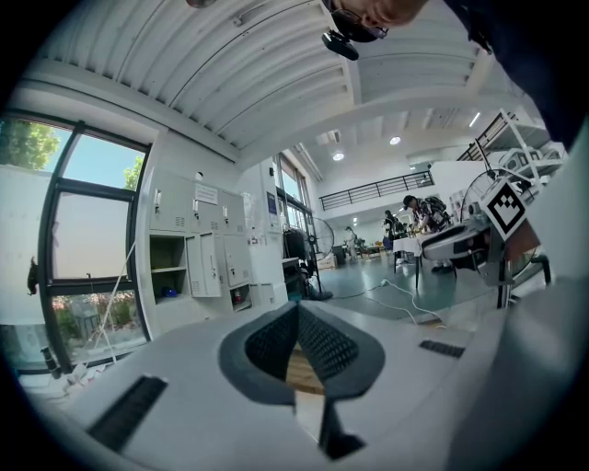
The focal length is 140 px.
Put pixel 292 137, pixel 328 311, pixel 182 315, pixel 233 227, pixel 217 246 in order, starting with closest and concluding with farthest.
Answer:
pixel 328 311, pixel 182 315, pixel 217 246, pixel 233 227, pixel 292 137

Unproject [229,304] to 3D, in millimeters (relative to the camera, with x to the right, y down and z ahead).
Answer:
(-551, 576, 1021)

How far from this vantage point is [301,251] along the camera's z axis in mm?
2873

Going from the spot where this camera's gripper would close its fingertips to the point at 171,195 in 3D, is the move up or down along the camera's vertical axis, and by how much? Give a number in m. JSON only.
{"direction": "up", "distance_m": 0.328}

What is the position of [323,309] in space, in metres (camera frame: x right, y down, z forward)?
(0.019, 0.052, 0.089)

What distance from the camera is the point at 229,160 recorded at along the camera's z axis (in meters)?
1.874

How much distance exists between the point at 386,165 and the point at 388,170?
0.245 metres

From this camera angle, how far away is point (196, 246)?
81.6 cm

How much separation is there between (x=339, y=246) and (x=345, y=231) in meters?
0.657

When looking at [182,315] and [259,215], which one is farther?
[259,215]

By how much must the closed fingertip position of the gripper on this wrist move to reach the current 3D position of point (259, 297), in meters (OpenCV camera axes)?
(-0.364, 0.556, 1.146)

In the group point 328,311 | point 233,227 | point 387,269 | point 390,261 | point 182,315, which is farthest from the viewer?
point 390,261

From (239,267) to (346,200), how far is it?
16.102 ft

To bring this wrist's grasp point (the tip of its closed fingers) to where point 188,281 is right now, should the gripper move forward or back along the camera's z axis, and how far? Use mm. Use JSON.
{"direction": "forward", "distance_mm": 682}

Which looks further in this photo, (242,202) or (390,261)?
(390,261)

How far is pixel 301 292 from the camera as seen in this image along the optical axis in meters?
2.481

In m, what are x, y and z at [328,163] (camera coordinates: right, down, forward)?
(1.350, -3.010, 5.348)

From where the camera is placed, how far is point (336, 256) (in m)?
4.880

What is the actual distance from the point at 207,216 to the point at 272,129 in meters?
1.566

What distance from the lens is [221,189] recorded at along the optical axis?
46.26 inches

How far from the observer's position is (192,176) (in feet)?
4.262

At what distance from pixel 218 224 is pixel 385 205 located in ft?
17.996

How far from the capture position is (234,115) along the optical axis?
131.8cm

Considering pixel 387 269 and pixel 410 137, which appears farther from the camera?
pixel 410 137

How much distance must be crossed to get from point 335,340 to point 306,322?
29 millimetres

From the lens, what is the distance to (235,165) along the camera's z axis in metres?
1.976

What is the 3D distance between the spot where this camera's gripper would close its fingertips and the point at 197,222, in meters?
1.110
